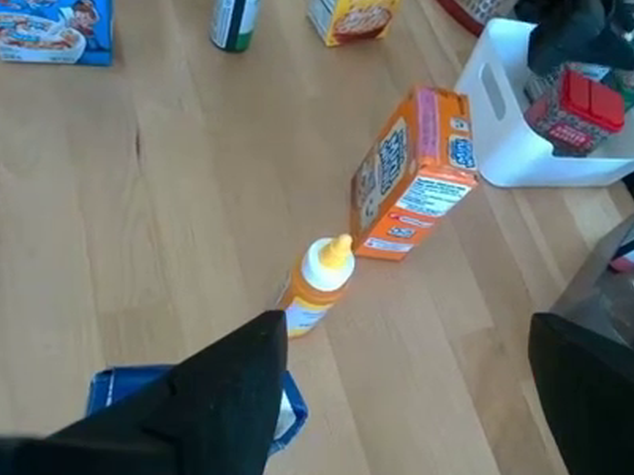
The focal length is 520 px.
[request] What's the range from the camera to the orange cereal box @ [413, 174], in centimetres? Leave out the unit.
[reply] 31.1
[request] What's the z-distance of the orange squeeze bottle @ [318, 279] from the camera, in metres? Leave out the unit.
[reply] 0.280
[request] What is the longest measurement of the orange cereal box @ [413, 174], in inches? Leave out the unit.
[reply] 5.4
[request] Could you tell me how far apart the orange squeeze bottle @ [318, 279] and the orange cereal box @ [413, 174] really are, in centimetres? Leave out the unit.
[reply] 8.8
